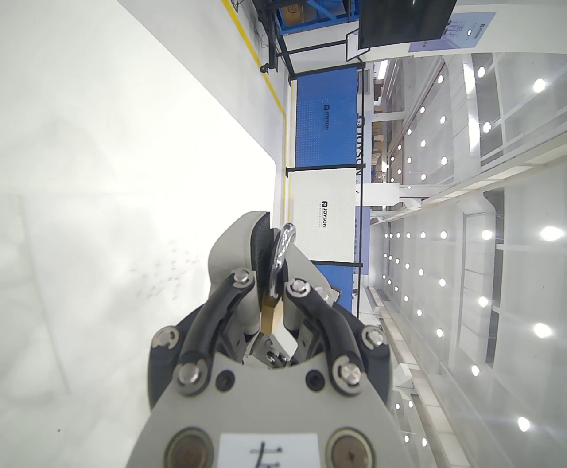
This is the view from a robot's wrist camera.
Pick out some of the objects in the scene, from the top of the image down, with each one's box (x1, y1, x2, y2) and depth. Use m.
1. black monitor: [359, 0, 457, 49]; 1.861 m
2. blue metal rack: [276, 0, 360, 34]; 2.295 m
3. cardboard box: [280, 4, 305, 26]; 2.289 m
4. blue partition panel: [295, 68, 357, 167]; 3.100 m
5. white partition panel: [289, 168, 356, 262]; 3.152 m
6. white partition panel: [353, 183, 400, 206]; 5.530 m
7. blue partition panel: [315, 265, 353, 312]; 2.986 m

